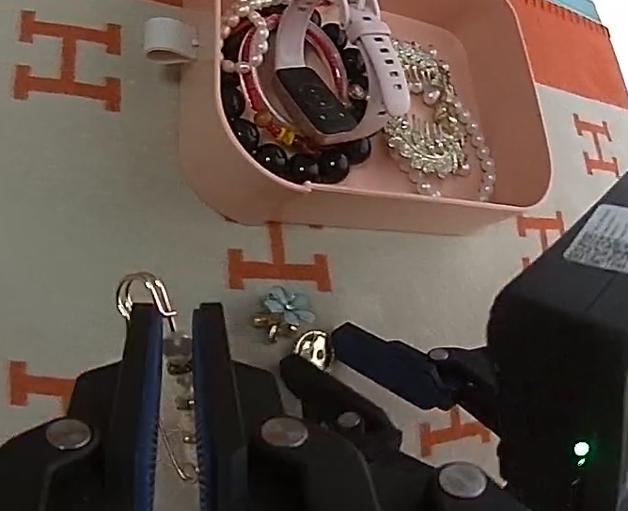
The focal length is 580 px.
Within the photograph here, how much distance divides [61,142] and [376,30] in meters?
0.146

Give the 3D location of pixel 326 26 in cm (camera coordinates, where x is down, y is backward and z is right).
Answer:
(-12.1, -29.4, 1.0)

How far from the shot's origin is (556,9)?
43.9cm

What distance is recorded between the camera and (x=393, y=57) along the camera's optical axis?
0.770ft

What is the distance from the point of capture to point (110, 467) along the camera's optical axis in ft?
0.252

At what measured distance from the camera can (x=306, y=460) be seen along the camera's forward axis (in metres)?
0.079

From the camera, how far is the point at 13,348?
0.206 meters

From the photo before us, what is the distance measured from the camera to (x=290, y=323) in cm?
26.1

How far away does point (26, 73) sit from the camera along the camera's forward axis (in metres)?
0.228

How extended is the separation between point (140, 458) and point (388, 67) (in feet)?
0.638

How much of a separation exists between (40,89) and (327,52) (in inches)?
5.79

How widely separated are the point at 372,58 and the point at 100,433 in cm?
19.1

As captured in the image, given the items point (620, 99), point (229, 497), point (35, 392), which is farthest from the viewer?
point (620, 99)

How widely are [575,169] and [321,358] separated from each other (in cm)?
25.4

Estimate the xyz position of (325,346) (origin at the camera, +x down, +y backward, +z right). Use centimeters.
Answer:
(4.2, -26.6, 0.6)

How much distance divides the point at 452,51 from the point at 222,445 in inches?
13.02

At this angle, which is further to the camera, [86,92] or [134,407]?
[86,92]

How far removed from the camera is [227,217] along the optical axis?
0.849 ft

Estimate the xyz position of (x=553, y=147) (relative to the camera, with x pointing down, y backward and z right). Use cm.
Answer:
(-6.9, -38.6, 17.5)

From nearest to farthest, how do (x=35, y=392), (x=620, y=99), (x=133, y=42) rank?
1. (x=35, y=392)
2. (x=133, y=42)
3. (x=620, y=99)

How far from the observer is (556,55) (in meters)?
0.418

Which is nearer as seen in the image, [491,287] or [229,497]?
[229,497]

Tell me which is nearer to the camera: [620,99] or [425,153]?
[425,153]
